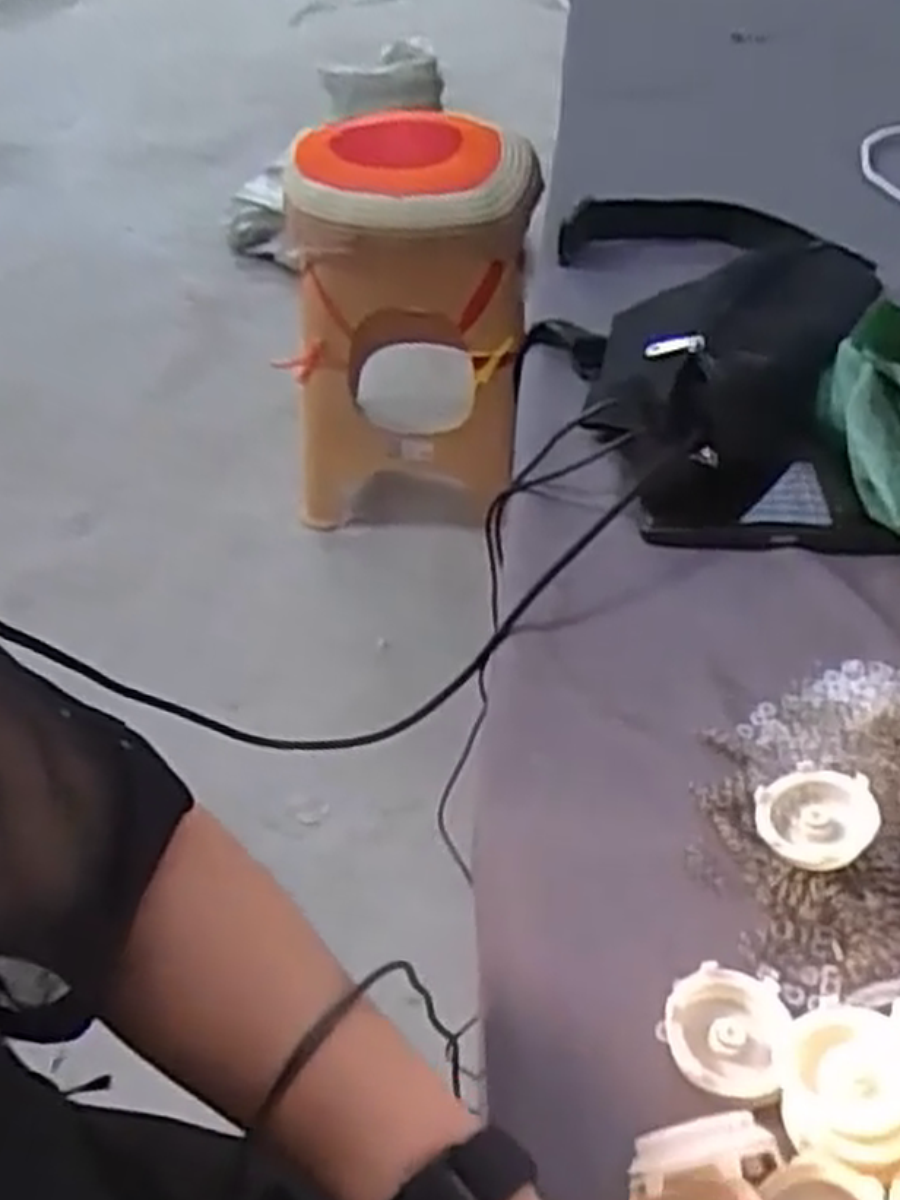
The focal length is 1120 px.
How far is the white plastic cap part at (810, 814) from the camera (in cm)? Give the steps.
Edge pixels: (754, 821), (881, 821)
Real size ≈ 6.0 cm
Size in the image = 881 - 754 = 127 px
Depth = focal length × real size / size in the image = 1120 × 6.0 / 127 = 52.9 cm
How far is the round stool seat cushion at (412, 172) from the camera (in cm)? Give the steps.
Edge pixels: (283, 173), (541, 173)
Real size ≈ 33.8 cm
Size in the image = 541 - 283 = 258 px
Depth = focal length × real size / size in the image = 1120 × 33.8 / 258 = 146.7 cm
